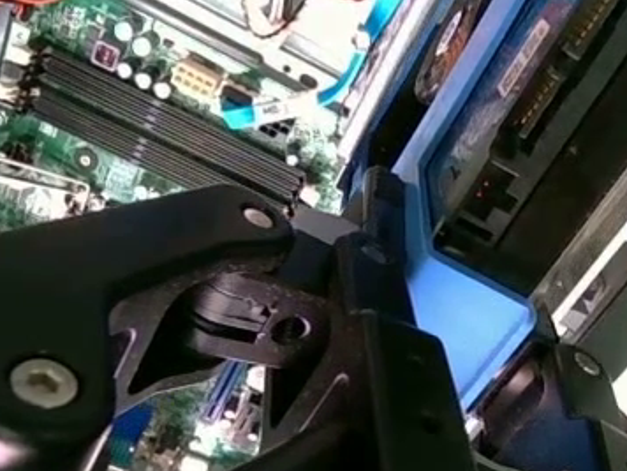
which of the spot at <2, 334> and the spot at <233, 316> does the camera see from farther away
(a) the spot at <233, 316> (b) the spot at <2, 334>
(a) the spot at <233, 316>
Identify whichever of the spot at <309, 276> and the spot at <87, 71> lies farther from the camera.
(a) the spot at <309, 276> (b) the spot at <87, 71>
(b) the spot at <87, 71>
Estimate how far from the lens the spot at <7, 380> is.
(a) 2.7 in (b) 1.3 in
(a) 2.7 in
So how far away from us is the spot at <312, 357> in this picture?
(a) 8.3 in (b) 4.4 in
(b) 4.4 in
